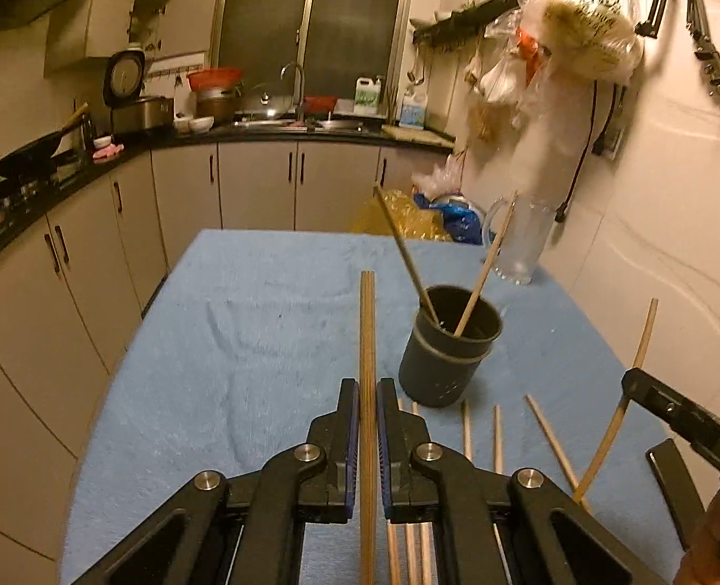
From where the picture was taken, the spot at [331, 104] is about 1.696 meters away.
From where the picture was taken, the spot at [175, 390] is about 0.284 meters away.
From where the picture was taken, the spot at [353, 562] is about 0.179 meters away.
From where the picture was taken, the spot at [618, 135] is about 0.474 meters away.
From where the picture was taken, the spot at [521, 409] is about 0.318 meters away.
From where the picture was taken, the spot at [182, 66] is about 1.361 meters away.
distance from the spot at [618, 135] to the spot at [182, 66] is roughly 2.098 meters
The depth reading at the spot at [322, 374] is 0.334 meters.
